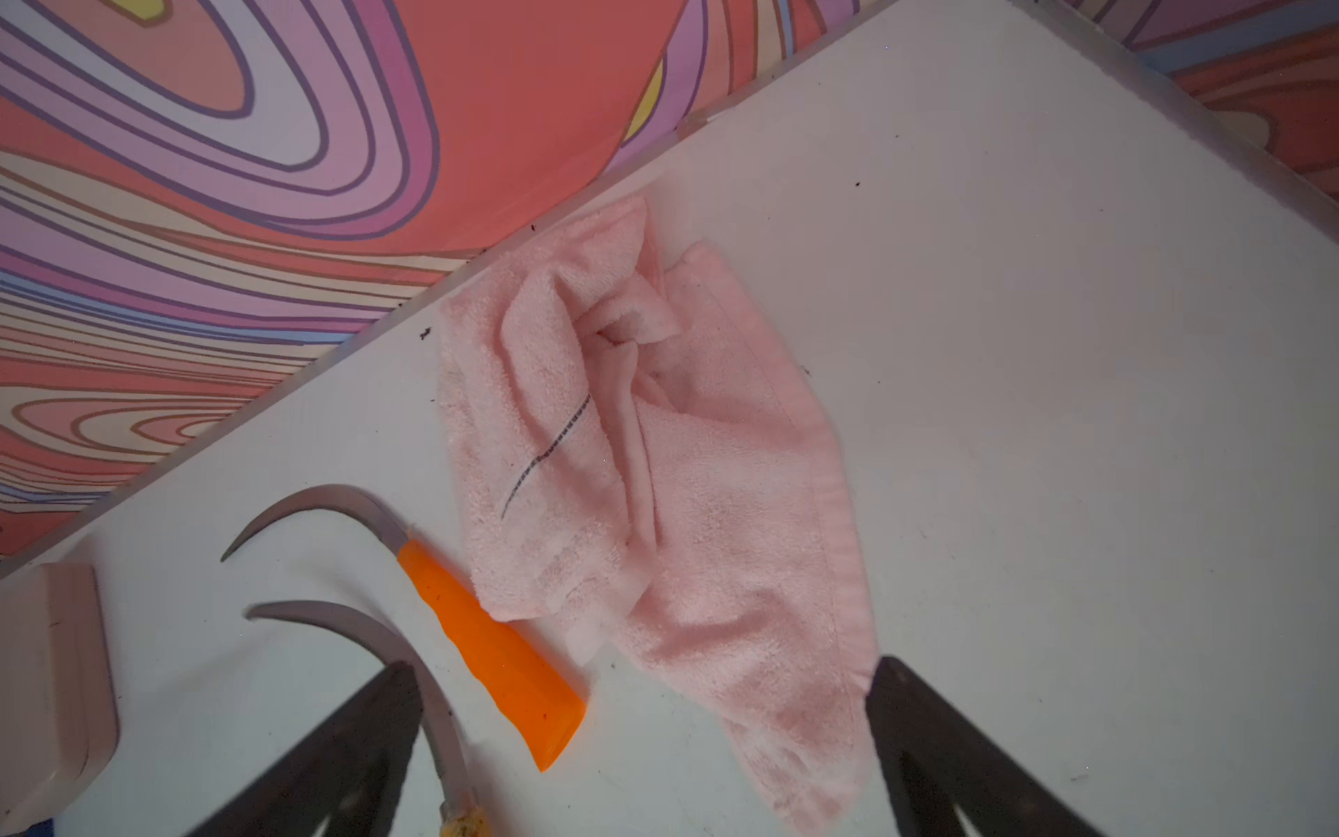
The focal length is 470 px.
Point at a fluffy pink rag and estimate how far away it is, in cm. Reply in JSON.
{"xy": [648, 457], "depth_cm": 23.5}
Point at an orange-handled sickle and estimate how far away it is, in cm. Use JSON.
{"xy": [532, 692], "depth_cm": 22.4}
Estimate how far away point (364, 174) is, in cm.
30.2
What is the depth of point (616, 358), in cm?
25.2
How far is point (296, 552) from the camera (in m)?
0.32
